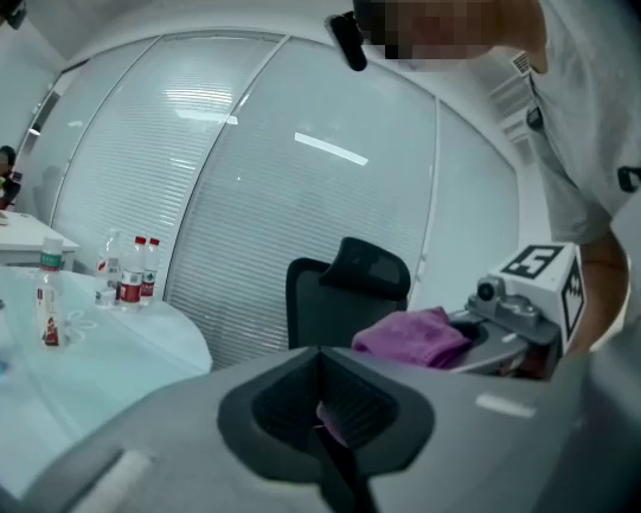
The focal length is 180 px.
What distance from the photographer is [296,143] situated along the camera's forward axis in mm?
701

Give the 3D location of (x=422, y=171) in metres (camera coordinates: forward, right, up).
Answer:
(0.826, 0.536, 0.446)

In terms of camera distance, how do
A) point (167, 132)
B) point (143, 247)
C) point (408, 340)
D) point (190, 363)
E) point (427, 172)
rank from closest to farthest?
1. point (408, 340)
2. point (190, 363)
3. point (143, 247)
4. point (167, 132)
5. point (427, 172)

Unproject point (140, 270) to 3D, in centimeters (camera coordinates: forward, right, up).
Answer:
(37.5, -52.4, -3.8)

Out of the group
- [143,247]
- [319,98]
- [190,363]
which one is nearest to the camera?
[190,363]

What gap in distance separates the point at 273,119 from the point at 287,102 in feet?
0.418

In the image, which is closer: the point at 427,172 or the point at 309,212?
the point at 309,212

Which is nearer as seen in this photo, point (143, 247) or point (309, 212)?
point (143, 247)

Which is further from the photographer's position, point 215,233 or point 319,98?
point 319,98

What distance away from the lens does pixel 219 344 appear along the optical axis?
2.038 ft

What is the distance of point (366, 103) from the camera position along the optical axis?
776mm

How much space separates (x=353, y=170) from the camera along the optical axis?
0.749m

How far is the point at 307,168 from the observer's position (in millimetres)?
709

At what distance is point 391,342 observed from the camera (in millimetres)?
122

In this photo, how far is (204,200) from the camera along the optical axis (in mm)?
623

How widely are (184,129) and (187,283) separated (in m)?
0.700

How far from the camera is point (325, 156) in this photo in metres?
0.725

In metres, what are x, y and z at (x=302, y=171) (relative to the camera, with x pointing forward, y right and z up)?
(0.705, -0.071, 0.359)

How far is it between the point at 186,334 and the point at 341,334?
47.1cm

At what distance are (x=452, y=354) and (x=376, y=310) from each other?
21.26 inches

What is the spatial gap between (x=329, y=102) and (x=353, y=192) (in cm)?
50.1

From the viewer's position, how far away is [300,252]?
0.698m

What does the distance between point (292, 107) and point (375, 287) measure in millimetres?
879
